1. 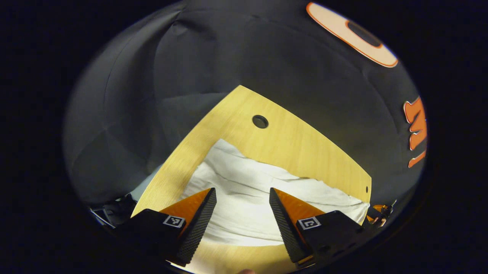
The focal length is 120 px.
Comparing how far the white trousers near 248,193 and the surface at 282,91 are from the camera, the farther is the surface at 282,91.
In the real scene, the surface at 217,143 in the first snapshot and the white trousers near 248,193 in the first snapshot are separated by 16.0 cm, point to point.
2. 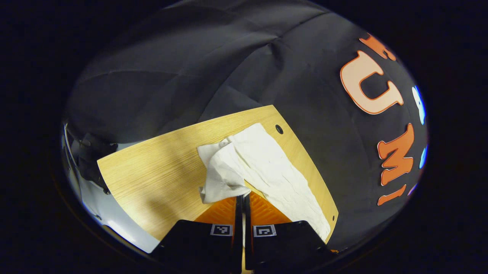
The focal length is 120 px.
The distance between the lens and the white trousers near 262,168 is 36.2 cm.
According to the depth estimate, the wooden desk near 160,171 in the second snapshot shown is 19.0 cm from the camera.
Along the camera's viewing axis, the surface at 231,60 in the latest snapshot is 44.0 cm out.
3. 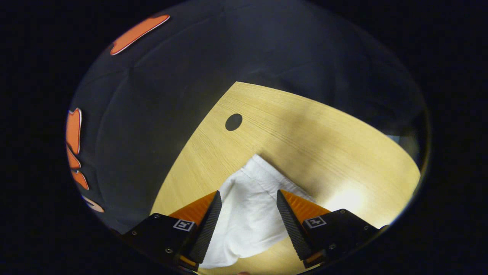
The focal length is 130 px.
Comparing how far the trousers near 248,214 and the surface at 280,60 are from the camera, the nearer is the trousers near 248,214.
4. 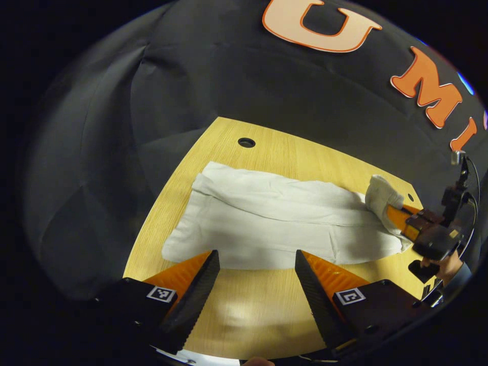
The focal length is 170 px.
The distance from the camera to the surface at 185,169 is 33.5 cm.
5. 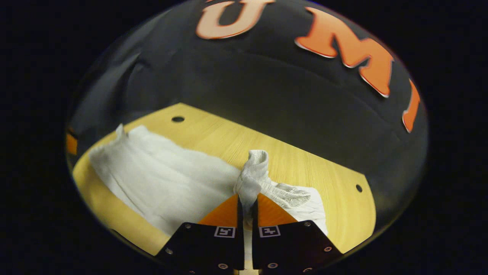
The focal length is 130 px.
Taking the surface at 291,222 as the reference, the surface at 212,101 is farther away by 37.1 cm.
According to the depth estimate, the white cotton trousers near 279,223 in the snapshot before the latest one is 27.0 cm from the camera.
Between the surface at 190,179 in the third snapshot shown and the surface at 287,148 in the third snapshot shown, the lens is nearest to the surface at 287,148 in the third snapshot shown.
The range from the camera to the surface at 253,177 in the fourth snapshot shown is 32.7 cm.
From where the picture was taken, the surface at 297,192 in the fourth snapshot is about 32.2 cm away.
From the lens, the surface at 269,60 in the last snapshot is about 27.9 cm away.
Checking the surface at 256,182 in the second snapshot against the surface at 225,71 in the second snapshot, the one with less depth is the surface at 256,182 in the second snapshot.
